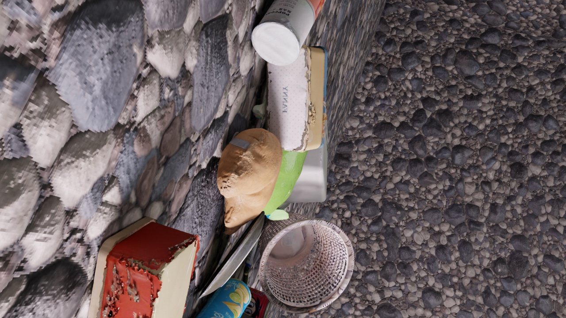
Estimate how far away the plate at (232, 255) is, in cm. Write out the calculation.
Opposite edges: (263, 212), (201, 297)
Actual span parallel to the image plane ≈ 17.9 cm
Span in the image = √((263 - 201)² + (297 - 212)²) = 105 px
Focal length ≈ 410 px
Distance = focal length · actual span / span in the image = 410 · 17.9 / 105 = 69.9 cm
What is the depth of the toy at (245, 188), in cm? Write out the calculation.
Opposite edges: (261, 128), (226, 234)
Actual span parallel to the image plane ≈ 18.1 cm
Span in the image = √((261 - 226)² + (234 - 128)²) = 112 px
Distance = focal length · actual span / span in the image = 410 · 18.1 / 112 = 66.3 cm
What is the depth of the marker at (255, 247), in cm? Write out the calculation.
Opposite edges: (263, 214), (248, 267)
Actual span parallel to the image plane ≈ 13.3 cm
Span in the image = √((263 - 248)² + (267 - 214)²) = 55 px
Distance = focal length · actual span / span in the image = 410 · 13.3 / 55 = 99.1 cm
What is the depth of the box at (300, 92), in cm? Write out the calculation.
Opposite edges: (303, 46), (303, 151)
Actual span parallel to the image plane ≈ 17.1 cm
Span in the image = 151 - 46 = 105 px
Distance = focal length · actual span / span in the image = 410 · 17.1 / 105 = 66.8 cm
